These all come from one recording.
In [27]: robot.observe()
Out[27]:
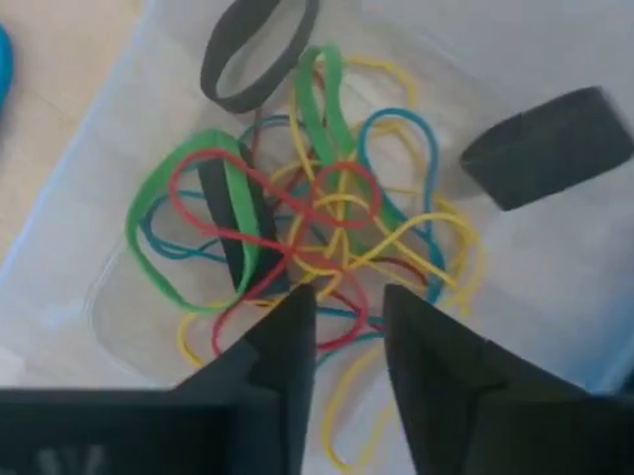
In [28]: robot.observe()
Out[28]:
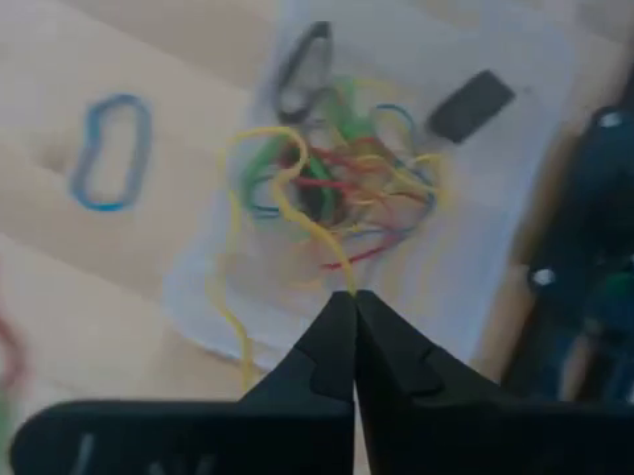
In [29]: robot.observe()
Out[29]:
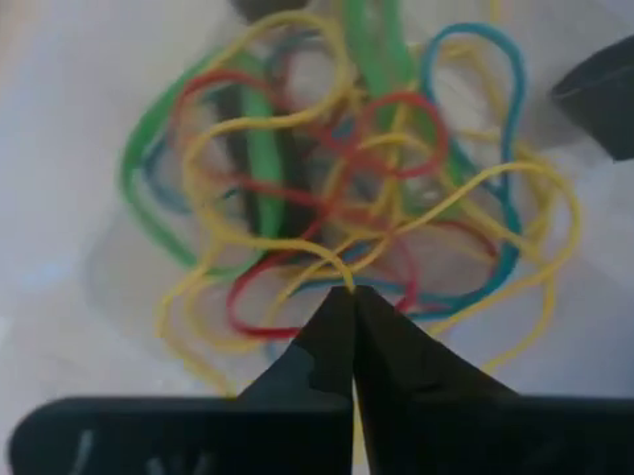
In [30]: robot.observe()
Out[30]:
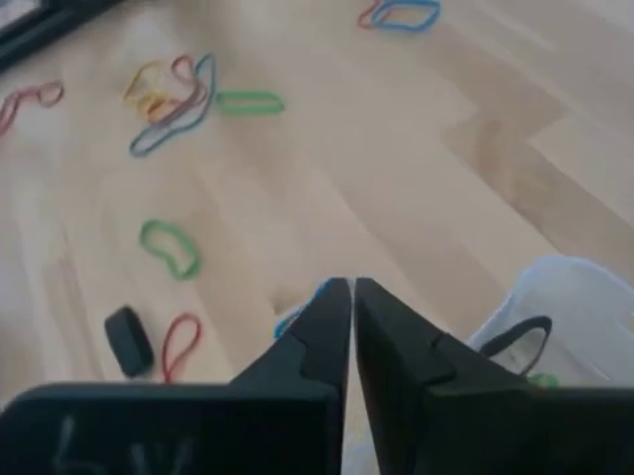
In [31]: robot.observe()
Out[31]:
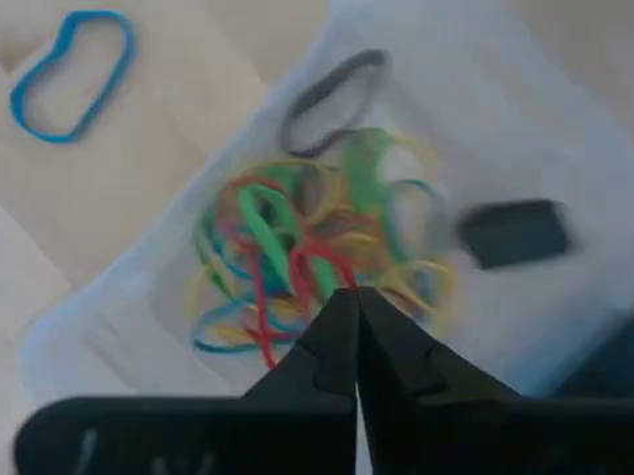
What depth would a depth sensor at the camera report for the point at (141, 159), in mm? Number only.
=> 204
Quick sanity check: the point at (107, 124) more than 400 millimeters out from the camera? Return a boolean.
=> False
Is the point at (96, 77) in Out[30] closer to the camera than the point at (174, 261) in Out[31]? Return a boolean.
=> False
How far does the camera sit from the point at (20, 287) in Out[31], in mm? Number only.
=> 211
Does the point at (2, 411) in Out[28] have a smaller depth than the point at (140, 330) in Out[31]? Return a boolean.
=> False
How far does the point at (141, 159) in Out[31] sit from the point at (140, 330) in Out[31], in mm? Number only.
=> 87
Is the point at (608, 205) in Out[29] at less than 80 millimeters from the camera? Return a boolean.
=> False
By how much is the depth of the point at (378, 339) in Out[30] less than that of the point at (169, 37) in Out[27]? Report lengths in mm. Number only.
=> 76
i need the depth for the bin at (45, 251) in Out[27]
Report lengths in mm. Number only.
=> 170
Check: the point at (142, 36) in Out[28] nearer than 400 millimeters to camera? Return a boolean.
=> True
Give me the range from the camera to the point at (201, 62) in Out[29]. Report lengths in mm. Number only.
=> 126
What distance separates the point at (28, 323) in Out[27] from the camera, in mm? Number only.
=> 174
